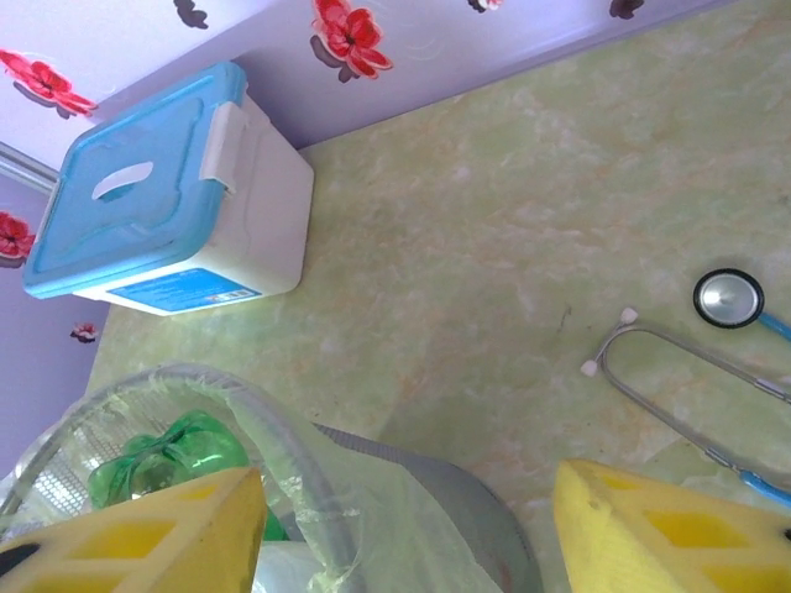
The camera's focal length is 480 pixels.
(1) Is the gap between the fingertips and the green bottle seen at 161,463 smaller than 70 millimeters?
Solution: no
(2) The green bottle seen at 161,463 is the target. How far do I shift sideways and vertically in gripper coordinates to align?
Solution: 102 millimeters to the left, 76 millimeters down
